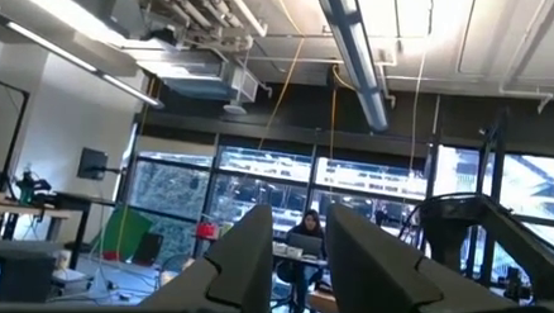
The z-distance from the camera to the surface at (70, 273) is 401.4 centimeters.
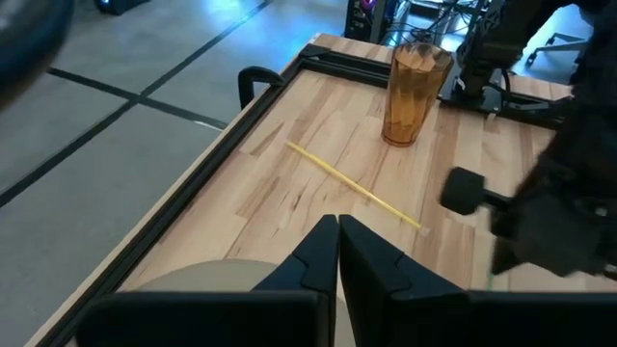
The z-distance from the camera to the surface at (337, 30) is 273.9 centimeters.
